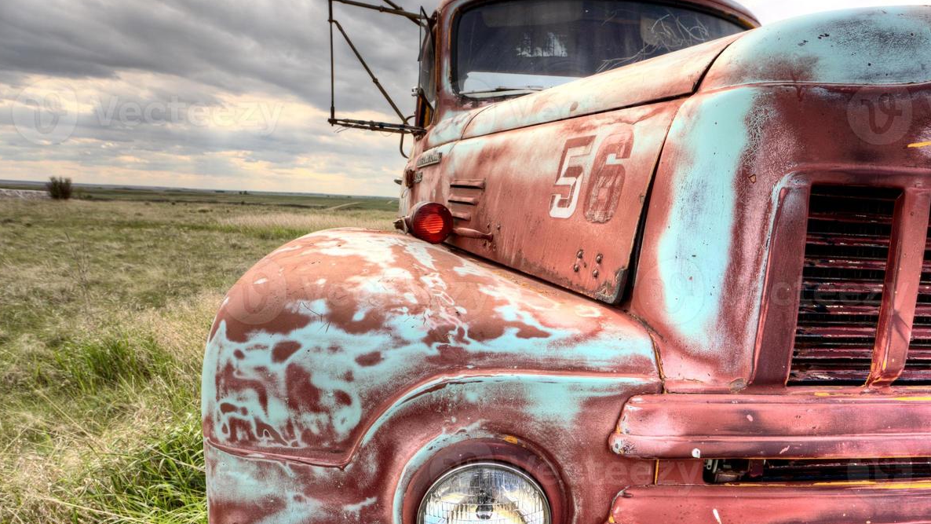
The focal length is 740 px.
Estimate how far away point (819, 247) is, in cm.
120.6
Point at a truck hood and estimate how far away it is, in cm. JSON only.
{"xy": [754, 64], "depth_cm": 122.3}
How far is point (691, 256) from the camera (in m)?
1.241
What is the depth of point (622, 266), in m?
1.355
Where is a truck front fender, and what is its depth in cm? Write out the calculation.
Position in the image: (385, 339)
Endpoints: (205, 364), (643, 327)
Size in pixels = sqrt((643 - 205)^2 + (364 - 327)^2) = 440 px
Physical size ≈ 71.0 cm
Depth = focal length * physical size / size in pixels = 740 * 71.0 / 440 = 119.4 cm
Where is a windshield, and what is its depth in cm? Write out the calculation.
Position in the image: (567, 40)
Endpoints: (454, 55), (737, 25)
Size in pixels = sqrt((737 - 454)^2 + (55 - 25)^2) = 285 px
Physical size ≈ 102.7 cm
Depth = focal length * physical size / size in pixels = 740 * 102.7 / 285 = 266.7 cm
